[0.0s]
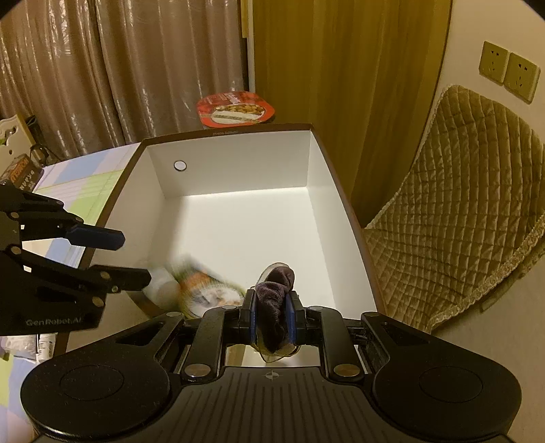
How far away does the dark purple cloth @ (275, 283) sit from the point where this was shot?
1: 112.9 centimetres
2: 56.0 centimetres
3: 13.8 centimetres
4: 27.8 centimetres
3

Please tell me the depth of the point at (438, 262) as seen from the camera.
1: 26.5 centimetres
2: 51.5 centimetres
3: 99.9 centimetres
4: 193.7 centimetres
2

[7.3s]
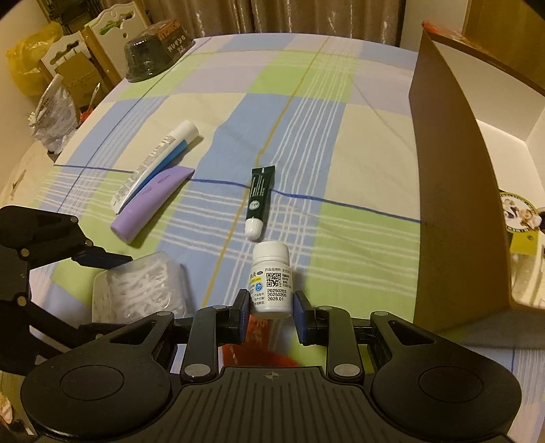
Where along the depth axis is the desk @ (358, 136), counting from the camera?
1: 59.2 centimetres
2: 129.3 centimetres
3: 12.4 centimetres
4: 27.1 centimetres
4

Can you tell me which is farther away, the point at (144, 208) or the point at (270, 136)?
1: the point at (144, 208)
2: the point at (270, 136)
2

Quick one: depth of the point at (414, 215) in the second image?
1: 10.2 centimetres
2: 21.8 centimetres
2

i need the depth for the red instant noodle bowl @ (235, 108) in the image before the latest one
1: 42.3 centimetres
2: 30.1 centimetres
1

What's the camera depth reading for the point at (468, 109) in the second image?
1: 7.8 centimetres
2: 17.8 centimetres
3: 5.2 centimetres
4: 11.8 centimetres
4

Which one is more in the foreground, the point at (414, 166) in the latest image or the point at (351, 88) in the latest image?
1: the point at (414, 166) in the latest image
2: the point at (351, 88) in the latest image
1

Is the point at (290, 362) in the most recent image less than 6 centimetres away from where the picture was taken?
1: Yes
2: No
2

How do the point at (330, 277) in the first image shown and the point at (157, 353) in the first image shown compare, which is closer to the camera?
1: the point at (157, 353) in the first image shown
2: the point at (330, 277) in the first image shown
1

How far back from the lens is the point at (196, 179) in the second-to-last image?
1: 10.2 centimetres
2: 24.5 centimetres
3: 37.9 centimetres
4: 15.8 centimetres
3

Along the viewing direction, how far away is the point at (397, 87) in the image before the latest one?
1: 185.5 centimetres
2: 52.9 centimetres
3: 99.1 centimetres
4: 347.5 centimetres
2

